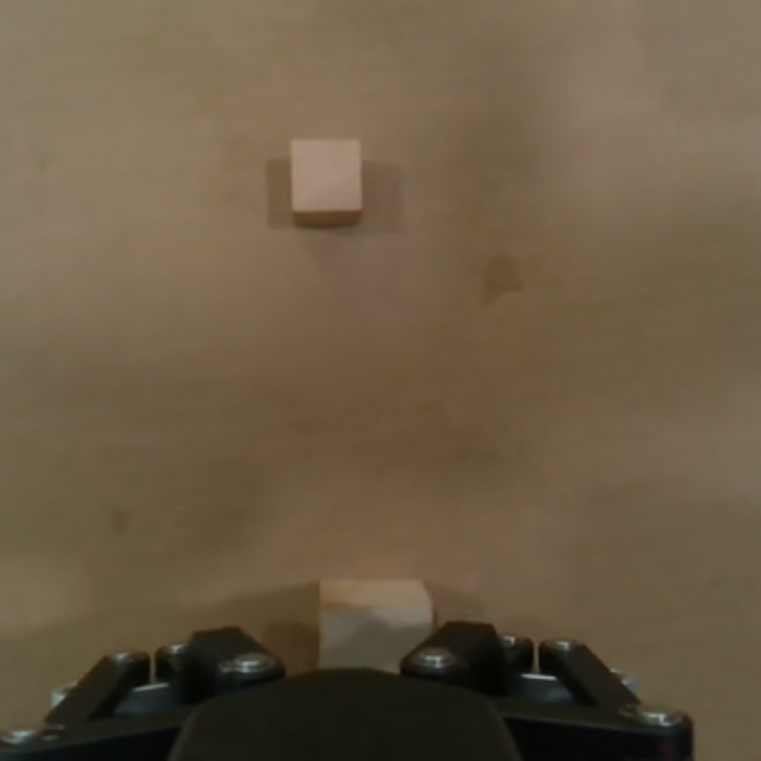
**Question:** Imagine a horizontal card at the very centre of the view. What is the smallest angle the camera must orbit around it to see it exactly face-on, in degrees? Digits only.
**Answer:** 4

